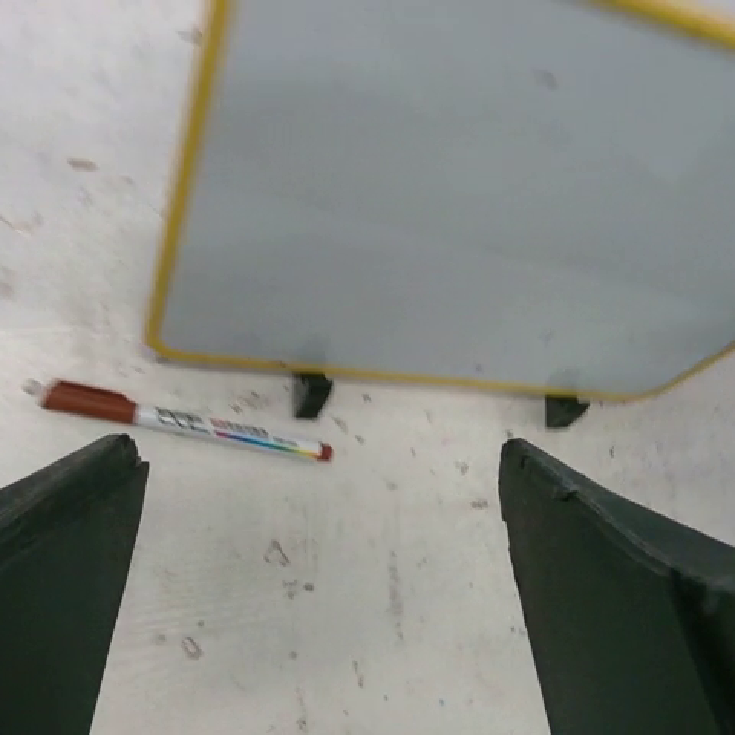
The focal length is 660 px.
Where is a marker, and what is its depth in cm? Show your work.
Location: (78, 398)
Edges: (45, 393), (332, 448)
Span in pixels = √((332 - 45)² + (448 - 393)²) = 292 px
Real span ≈ 14.1 cm
Depth = focal length · real span / span in pixels = 660 · 14.1 / 292 = 31.9 cm
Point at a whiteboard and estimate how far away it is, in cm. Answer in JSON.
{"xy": [521, 195], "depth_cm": 23.3}
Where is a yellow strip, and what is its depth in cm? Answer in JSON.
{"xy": [728, 34], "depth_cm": 18.1}
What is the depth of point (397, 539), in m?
0.363
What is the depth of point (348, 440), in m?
0.358
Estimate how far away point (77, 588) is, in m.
0.113
